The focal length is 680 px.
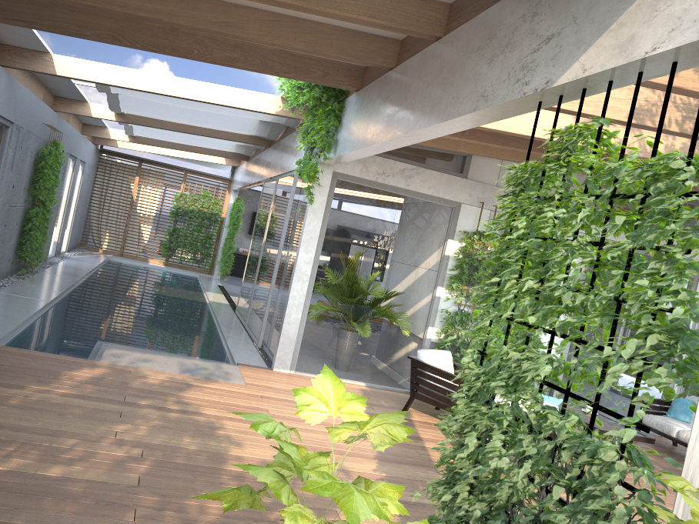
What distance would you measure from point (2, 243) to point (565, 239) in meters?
10.0

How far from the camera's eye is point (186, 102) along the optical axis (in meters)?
10.4

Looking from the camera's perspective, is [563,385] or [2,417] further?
[2,417]

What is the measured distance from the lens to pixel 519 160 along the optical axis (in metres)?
8.79

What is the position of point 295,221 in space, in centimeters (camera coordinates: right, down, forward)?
(-79, -59, 991)

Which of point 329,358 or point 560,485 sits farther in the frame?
point 329,358

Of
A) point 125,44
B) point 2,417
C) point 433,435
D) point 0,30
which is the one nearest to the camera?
point 2,417

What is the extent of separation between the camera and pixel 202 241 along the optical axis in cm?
2139

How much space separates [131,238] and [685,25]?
2073 cm

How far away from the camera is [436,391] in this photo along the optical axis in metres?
7.74

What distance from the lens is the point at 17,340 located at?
7598 millimetres

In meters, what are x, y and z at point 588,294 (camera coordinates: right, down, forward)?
(0.97, 0.13, 2.80)

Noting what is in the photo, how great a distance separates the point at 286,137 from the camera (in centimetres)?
1182

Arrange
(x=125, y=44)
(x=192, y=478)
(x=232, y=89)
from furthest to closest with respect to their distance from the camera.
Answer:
(x=232, y=89) → (x=125, y=44) → (x=192, y=478)

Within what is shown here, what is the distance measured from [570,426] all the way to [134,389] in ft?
15.2

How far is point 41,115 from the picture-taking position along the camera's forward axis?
11.5 m

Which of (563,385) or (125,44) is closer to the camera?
(563,385)

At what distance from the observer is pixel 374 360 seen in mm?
9080

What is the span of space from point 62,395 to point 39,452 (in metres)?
1.36

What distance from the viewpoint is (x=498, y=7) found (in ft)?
13.8

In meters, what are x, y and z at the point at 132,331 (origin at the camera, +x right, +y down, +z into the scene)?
(-3.10, 0.99, 9.66)

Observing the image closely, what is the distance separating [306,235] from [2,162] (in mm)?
4775

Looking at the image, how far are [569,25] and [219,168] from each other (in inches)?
748
